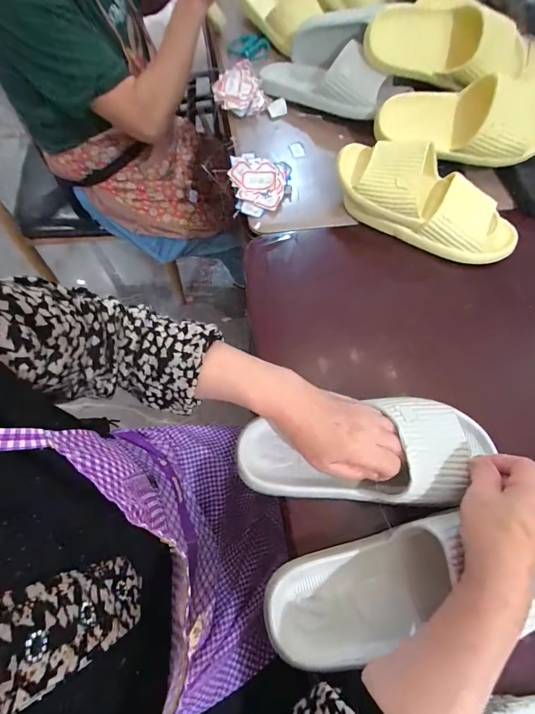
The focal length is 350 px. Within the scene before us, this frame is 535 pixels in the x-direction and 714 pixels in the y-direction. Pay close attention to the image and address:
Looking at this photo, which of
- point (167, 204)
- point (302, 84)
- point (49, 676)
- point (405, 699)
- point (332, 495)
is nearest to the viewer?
point (49, 676)

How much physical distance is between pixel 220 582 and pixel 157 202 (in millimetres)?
830

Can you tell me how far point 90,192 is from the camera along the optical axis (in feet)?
2.76

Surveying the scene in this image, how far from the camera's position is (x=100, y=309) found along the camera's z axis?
321 mm

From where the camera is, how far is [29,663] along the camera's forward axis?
15.3 cm

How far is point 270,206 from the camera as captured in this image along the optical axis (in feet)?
1.78

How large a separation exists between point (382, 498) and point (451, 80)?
2.119 ft

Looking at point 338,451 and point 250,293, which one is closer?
point 338,451

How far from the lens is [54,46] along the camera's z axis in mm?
574

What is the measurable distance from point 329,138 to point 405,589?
0.69 meters

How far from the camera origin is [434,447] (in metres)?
0.34

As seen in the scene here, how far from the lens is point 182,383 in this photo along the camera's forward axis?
336mm

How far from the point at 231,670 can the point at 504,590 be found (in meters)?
0.39

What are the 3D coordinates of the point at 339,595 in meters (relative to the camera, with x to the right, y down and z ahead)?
(0.067, 0.220, 0.322)

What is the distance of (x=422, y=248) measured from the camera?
527mm

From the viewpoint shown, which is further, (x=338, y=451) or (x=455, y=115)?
(x=455, y=115)

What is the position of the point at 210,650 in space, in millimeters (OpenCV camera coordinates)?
(-73, 373, 442)

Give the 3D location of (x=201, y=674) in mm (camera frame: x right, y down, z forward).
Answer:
(-80, 386, 423)

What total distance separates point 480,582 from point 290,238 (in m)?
0.46

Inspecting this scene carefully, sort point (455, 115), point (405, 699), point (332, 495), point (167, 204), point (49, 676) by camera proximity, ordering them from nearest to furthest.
point (49, 676), point (405, 699), point (332, 495), point (455, 115), point (167, 204)

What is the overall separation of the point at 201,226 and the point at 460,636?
2.951 feet

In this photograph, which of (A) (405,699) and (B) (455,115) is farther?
(B) (455,115)

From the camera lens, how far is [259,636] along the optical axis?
0.49 metres
